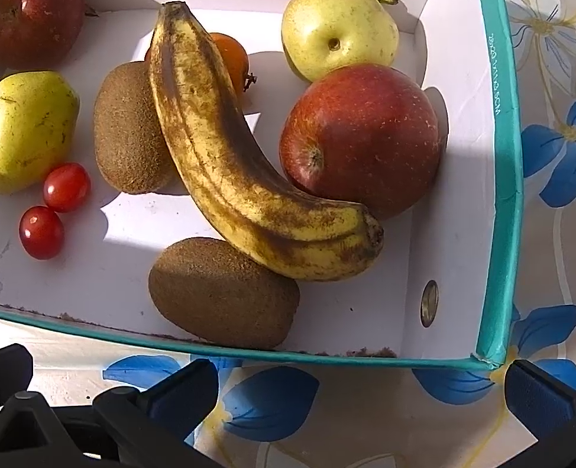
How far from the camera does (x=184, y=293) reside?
0.182 metres

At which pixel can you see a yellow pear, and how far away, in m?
(26, 129), 0.184 m

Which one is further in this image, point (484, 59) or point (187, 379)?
point (484, 59)

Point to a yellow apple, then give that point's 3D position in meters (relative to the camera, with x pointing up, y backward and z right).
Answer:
(340,28), at (0.097, -0.191, 0.022)

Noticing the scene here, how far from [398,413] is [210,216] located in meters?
0.127

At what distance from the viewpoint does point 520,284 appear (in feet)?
0.689

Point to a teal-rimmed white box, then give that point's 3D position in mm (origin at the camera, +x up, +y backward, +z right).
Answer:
(497, 108), at (42, -128, 66)

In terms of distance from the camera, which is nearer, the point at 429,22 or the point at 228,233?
the point at 228,233

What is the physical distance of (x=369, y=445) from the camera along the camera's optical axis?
19.2cm

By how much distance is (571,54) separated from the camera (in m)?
0.254

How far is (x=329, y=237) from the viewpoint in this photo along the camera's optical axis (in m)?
0.160

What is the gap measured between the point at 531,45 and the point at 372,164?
191 millimetres

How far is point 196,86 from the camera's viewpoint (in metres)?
0.173

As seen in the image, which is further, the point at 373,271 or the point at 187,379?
the point at 373,271

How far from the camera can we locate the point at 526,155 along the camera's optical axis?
232mm

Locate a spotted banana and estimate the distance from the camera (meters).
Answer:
[231,154], 0.179 meters

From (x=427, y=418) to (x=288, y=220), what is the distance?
0.119 meters

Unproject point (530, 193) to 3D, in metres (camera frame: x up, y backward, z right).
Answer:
(0.025, -0.223, 0.136)

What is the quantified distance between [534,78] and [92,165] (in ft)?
0.915

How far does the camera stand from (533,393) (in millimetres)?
99

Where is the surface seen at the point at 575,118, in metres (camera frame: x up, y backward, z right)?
(0.080, -0.237, 0.184)
